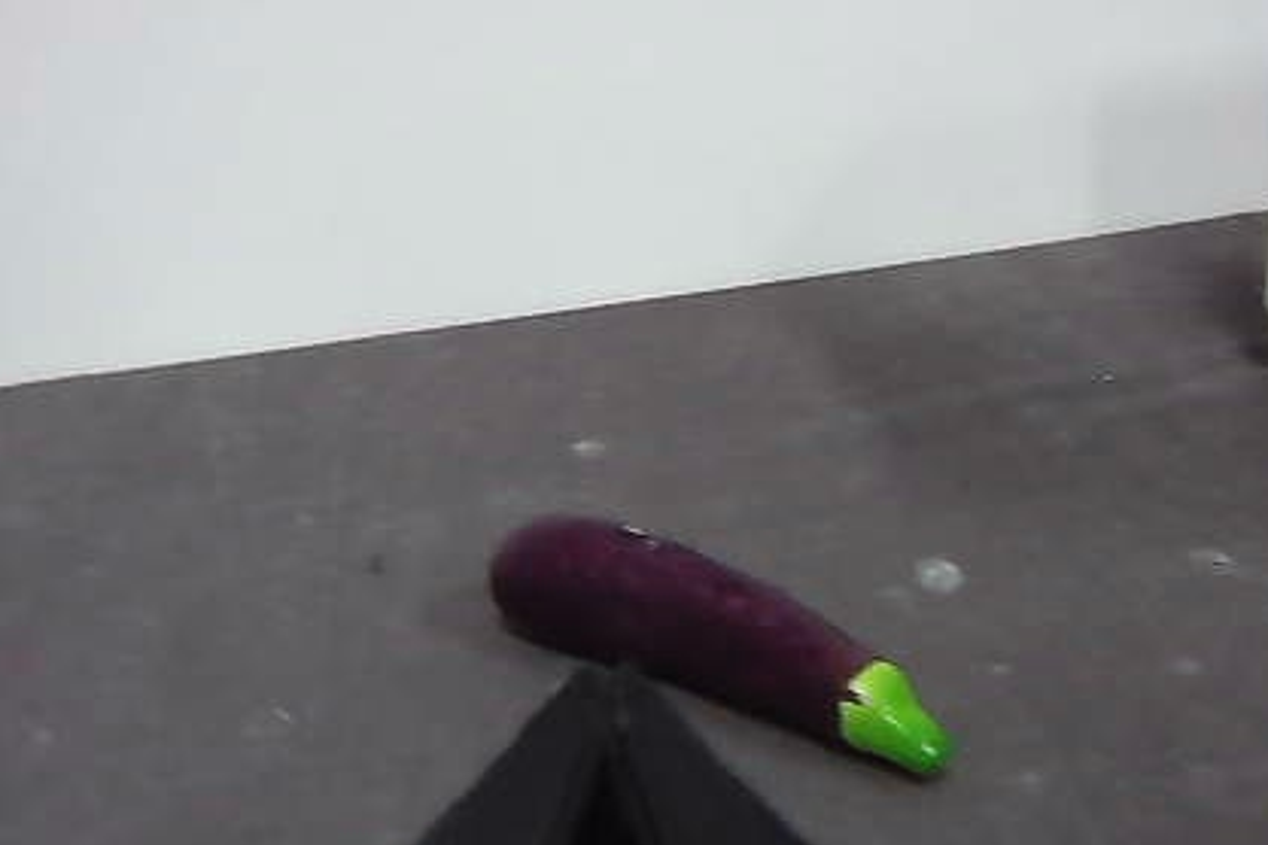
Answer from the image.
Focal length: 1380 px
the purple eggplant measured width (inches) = 1.5
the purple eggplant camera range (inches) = 16.5
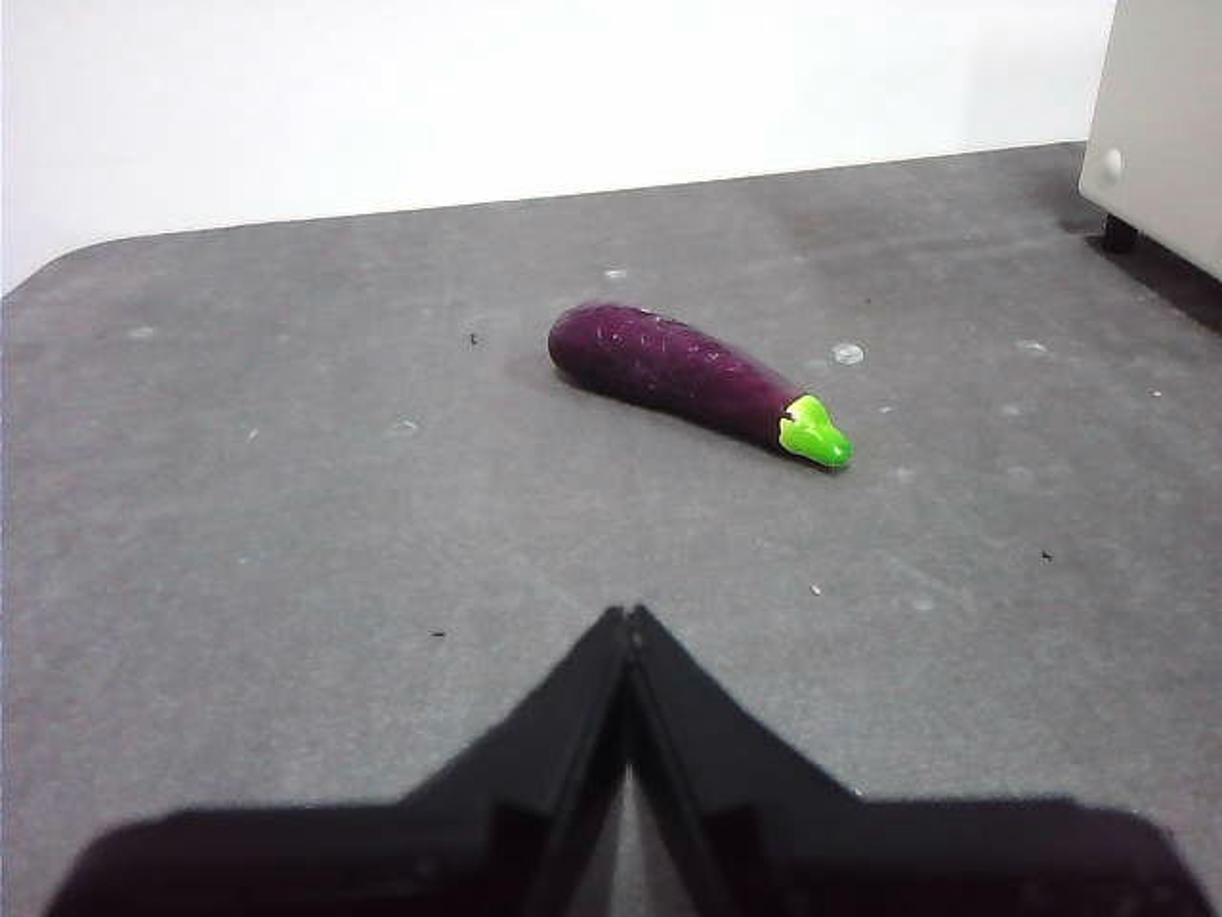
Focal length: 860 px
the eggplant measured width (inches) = 1.5
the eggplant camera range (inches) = 15.3
